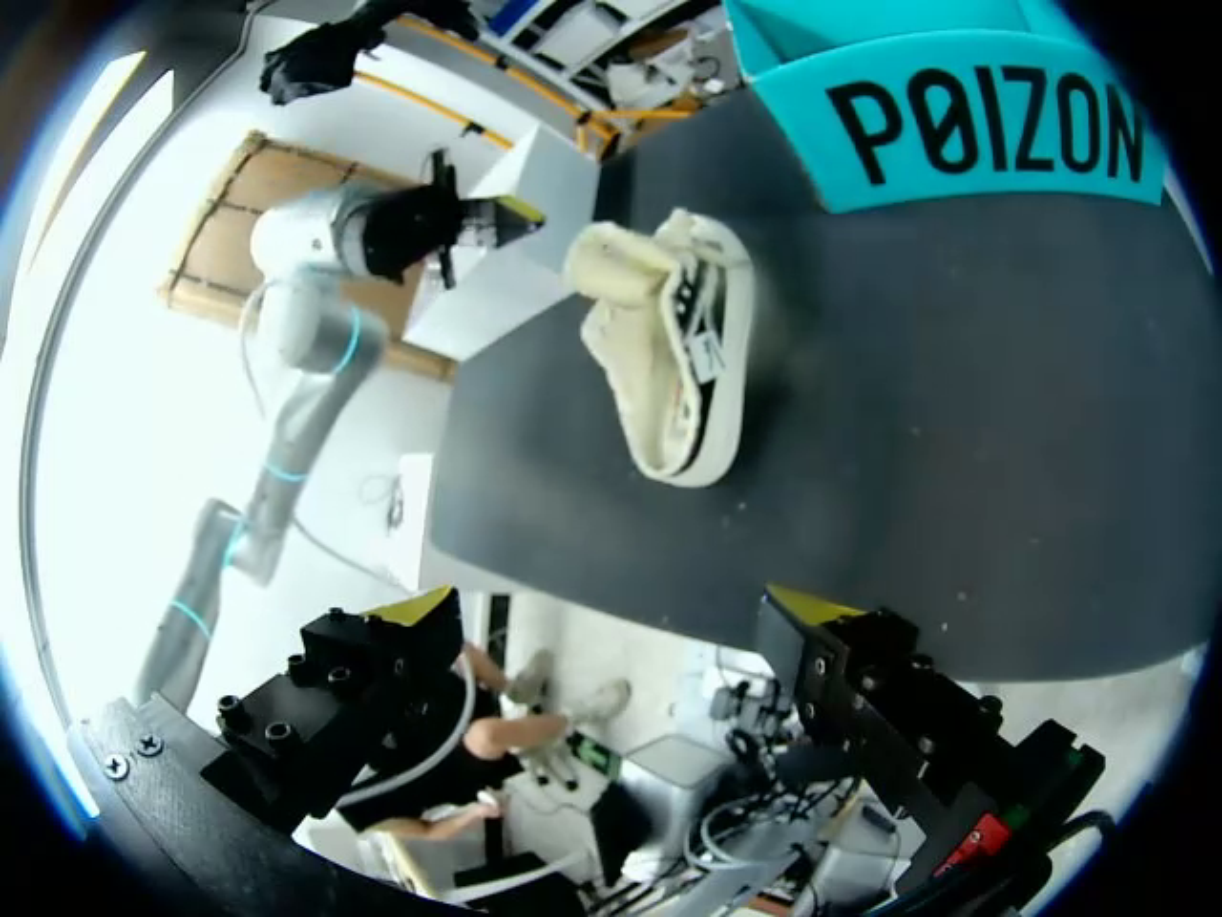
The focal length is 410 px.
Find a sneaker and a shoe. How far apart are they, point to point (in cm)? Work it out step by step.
Sneaker: at (527, 682), depth ≈ 147.9 cm
Shoe: at (669, 323), depth ≈ 27.0 cm
Difference across the image ≈ 112.4 cm
Depth difference = 147.9 − 27.0 = 120.9 cm
Total distance = √(difference across the image² + depth difference²) = √(112.4² + 120.9²) = 165.1 cm
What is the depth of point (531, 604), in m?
1.666
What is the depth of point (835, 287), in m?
0.268
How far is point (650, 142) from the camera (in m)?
0.497
